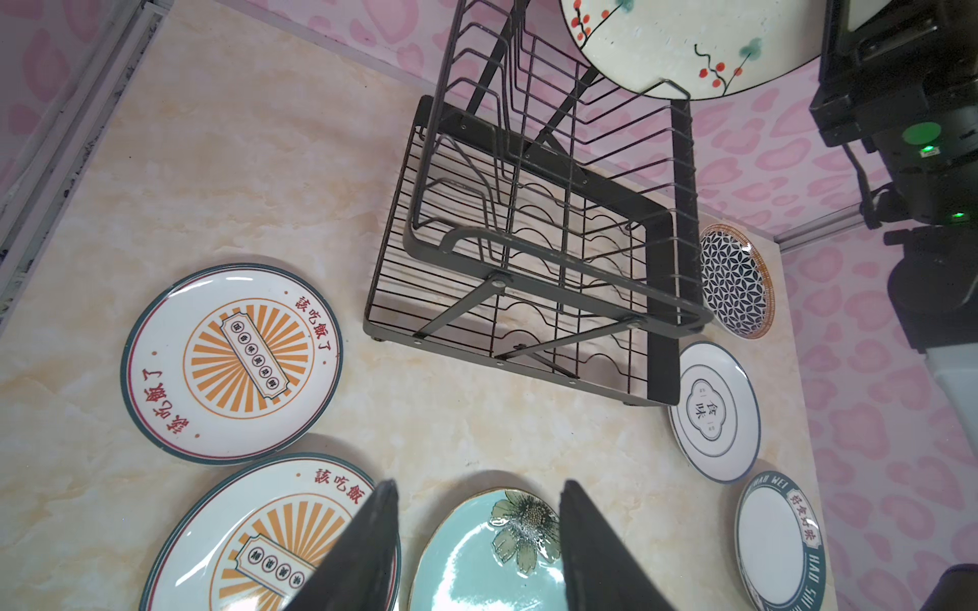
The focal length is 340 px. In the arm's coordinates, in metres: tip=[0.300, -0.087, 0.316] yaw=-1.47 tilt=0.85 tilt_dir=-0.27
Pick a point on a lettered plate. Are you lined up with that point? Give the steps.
Lettered plate: pixel (232, 355)
Where the gripper would land if lowered straight down: (368, 440)
Offset right in the image ≈ -0.136 m
Offset up in the image ≈ 0.076 m
Image right, in the arm's axes = (cos(yaw), sin(yaw)) = (cos(-1.47), sin(-1.47)) = (0.101, -0.995)
Image up, in the arm's axes = (-sin(yaw), cos(yaw)) = (0.995, 0.101)
Move = offset right * image right + offset up * image up = -0.136 * (0.101, -0.995) + 0.076 * (0.995, 0.101) = (0.062, 0.143) m
New position = tip + move = (0.300, -0.087) + (0.062, 0.143) = (0.362, 0.056) m
Length of the move = sqrt(0.062^2 + 0.143^2) = 0.156 m
Lined up (within 0.02 m)? 0.156 >= 0.02, so no
